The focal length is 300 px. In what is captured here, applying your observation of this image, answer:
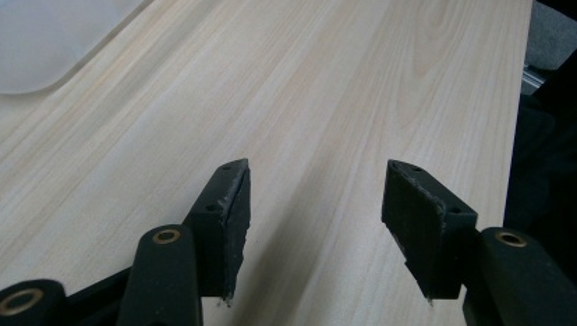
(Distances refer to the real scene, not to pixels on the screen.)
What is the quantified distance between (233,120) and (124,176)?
0.056m

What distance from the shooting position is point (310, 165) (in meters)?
0.153

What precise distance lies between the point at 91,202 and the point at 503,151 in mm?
220

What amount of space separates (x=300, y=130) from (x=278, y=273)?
72mm

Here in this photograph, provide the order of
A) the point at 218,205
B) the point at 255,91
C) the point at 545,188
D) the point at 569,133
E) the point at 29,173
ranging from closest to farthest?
the point at 218,205
the point at 29,173
the point at 255,91
the point at 545,188
the point at 569,133

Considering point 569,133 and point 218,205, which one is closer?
point 218,205

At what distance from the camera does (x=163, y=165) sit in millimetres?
140

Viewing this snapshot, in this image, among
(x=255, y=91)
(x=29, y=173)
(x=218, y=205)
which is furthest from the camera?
(x=255, y=91)

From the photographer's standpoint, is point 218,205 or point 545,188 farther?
point 545,188

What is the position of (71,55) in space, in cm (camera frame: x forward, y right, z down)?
(13.9, -9.9, -5.0)

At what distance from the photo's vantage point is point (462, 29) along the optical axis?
0.217m

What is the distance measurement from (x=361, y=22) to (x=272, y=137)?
0.108 meters

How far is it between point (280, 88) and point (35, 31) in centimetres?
11.3

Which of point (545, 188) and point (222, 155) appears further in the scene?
point (545, 188)

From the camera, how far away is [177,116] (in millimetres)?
150

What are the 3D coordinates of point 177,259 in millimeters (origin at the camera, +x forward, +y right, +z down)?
(61, -22, 19)

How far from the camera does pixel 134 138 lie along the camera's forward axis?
142 mm

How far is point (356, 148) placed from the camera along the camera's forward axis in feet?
0.530

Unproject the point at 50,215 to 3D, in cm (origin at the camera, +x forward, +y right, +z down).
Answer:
(12.3, -9.7, 2.1)

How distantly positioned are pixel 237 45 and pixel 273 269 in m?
0.124

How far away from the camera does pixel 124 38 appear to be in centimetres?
16.2

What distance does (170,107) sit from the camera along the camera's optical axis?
151mm

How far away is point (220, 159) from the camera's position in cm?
14.6
